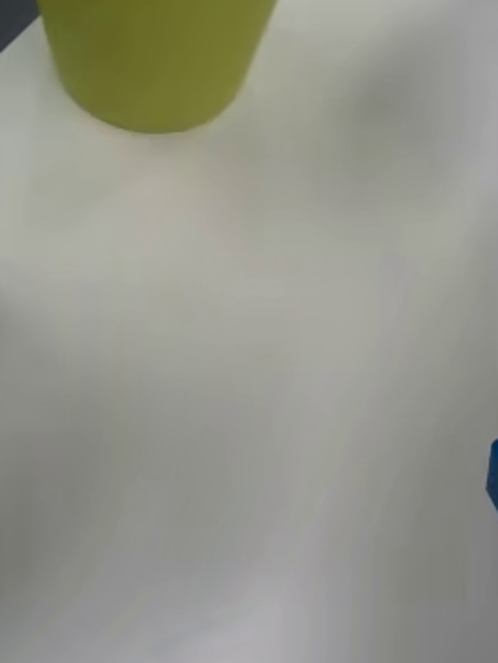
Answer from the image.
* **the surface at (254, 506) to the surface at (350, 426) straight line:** 8 cm
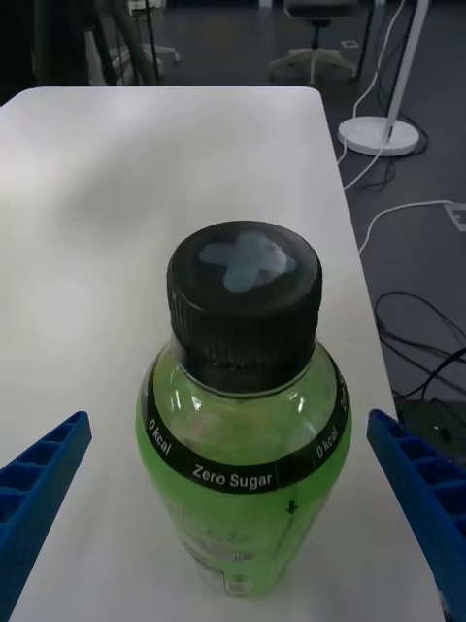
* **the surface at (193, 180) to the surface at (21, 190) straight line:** 23 cm
